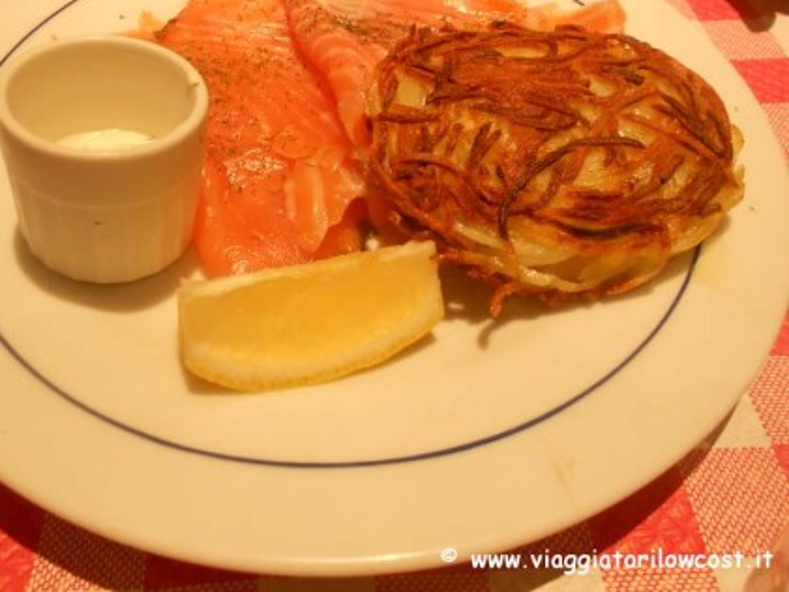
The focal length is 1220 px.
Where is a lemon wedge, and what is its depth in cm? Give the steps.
Pixel: (310, 317)
Opposite edges: (180, 345), (439, 289)
Size in the image = sqrt((439 - 180)^2 + (345 - 289)^2) = 265 px
Real size: about 7.2 cm
Depth = focal length * real size / size in the image = 1220 * 7.2 / 265 = 33.1 cm
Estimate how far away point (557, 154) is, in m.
0.348
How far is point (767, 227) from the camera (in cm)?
36.4
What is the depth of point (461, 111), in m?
0.362
